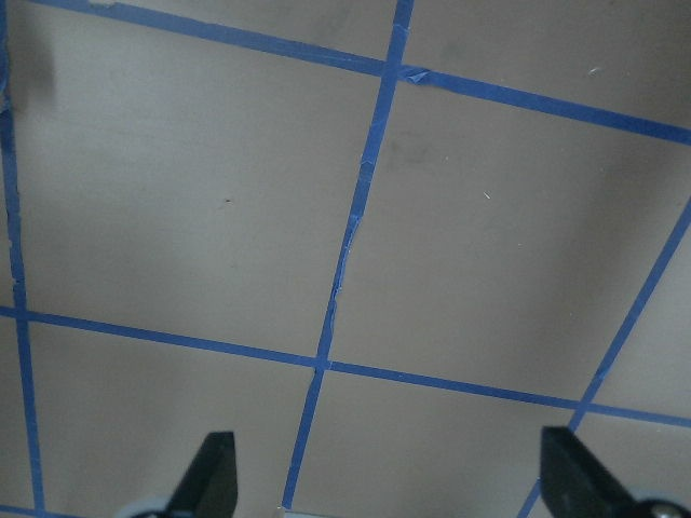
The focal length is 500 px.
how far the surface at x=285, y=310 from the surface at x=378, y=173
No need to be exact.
About 132 mm.

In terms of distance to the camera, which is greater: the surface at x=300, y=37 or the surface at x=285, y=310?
The surface at x=285, y=310.

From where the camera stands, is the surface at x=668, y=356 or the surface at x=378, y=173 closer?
The surface at x=378, y=173.

